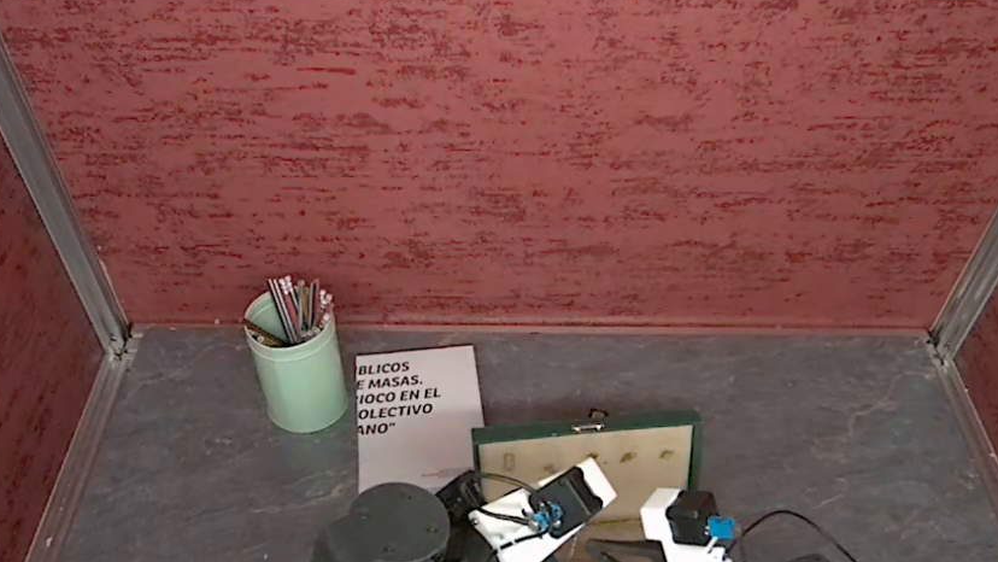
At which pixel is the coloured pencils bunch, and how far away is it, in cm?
(299, 309), 106.3 cm
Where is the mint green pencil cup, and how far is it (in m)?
(304, 386), 1.087 m
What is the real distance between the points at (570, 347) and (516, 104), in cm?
36.1
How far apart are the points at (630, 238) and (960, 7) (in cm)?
43.3
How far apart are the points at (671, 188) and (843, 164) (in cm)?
20.6
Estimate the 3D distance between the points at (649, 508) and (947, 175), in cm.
72.4
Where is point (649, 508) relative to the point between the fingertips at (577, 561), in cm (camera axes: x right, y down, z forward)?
4.3, -5.4, -8.8
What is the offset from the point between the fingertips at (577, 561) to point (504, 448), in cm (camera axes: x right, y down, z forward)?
-5.9, -8.8, 15.8
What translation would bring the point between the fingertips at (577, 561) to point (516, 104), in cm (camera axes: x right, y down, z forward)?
-4.4, -47.3, 26.9
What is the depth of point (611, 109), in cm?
100.1
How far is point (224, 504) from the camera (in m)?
1.055
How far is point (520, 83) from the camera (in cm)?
97.2
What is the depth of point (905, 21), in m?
0.922
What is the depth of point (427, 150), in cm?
104.1
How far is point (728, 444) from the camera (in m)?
1.119
